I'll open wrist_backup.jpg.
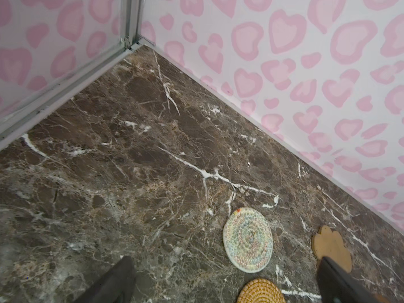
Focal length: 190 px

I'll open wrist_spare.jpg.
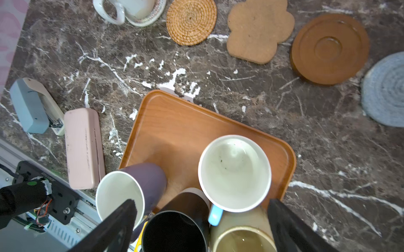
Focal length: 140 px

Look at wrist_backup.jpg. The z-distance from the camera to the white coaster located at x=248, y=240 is 13.7 inches.
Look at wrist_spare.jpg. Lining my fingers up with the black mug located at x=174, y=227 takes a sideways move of 1.6 inches to the left.
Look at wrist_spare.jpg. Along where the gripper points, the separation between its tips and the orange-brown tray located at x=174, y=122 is 7.9 inches.
